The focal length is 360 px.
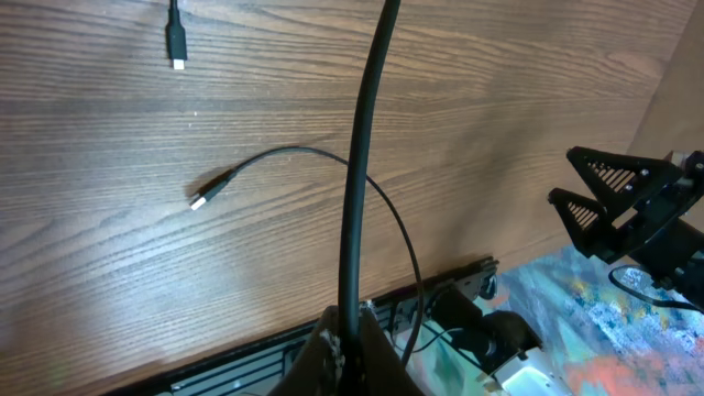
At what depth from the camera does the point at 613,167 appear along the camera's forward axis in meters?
0.343

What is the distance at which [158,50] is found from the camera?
0.858ft

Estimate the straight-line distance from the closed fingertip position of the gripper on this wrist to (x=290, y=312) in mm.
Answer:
384

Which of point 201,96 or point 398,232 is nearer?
point 201,96

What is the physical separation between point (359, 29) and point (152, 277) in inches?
12.04

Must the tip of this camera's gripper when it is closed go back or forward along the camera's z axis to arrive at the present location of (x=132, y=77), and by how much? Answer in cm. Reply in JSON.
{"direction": "forward", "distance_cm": 16.5}

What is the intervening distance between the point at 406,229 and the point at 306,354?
0.444m

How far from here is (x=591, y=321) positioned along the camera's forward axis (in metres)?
0.948

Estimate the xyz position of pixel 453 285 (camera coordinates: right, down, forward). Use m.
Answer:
(0.163, 0.140, 0.578)

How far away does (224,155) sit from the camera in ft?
1.058

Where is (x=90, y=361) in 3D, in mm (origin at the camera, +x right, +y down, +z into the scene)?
(-251, 156, 338)

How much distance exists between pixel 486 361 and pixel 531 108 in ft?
1.216

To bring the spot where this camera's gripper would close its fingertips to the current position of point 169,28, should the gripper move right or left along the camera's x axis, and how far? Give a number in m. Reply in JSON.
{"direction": "left", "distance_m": 0.132}

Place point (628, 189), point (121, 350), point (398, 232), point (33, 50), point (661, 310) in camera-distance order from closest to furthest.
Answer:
point (33, 50) → point (628, 189) → point (121, 350) → point (398, 232) → point (661, 310)

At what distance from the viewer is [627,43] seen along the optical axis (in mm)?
602

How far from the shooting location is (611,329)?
0.904 meters

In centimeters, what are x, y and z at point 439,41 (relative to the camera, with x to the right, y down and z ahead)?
(9.5, -17.4, 39.3)

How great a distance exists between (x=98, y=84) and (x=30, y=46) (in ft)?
0.127

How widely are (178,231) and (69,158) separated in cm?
10.2

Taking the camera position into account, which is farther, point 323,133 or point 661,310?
point 661,310

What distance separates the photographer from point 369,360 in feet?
0.213

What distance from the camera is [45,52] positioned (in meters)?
0.230

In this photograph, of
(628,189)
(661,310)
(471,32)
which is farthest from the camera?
(661,310)

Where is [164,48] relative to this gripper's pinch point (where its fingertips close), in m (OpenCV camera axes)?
(-0.139, -0.145, 0.168)

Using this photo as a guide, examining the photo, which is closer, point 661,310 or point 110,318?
point 110,318

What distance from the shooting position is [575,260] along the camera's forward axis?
0.963 m

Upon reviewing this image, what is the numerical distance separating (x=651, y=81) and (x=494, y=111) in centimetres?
47.5
